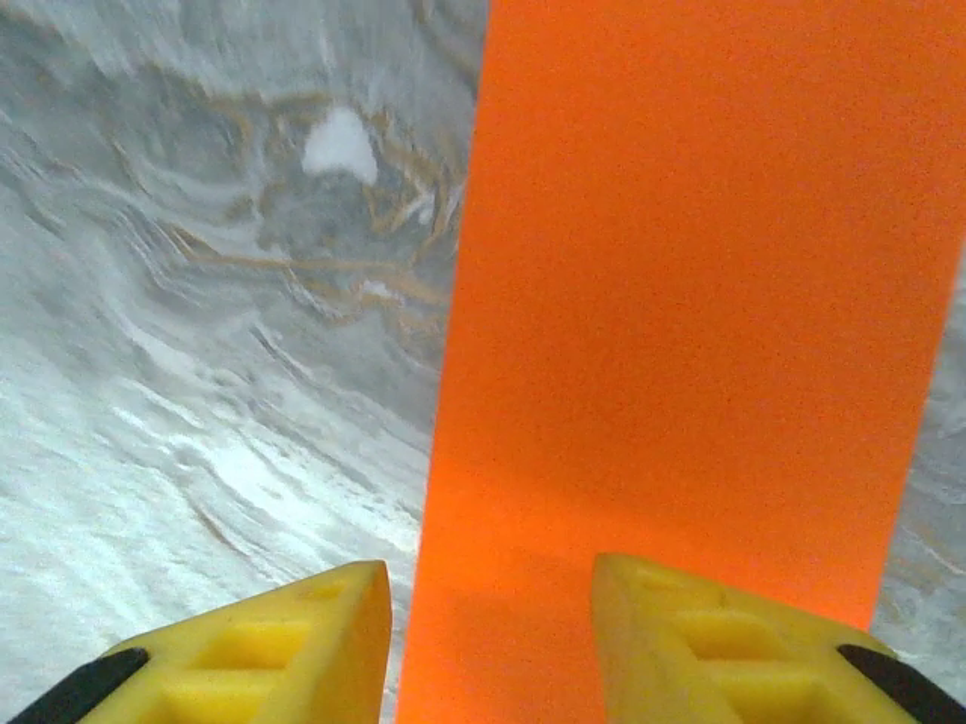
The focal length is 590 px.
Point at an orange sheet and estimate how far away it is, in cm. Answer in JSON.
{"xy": [716, 204], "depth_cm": 12.4}
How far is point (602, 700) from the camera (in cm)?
14.1
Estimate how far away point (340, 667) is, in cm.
6.7
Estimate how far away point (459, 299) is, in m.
0.142
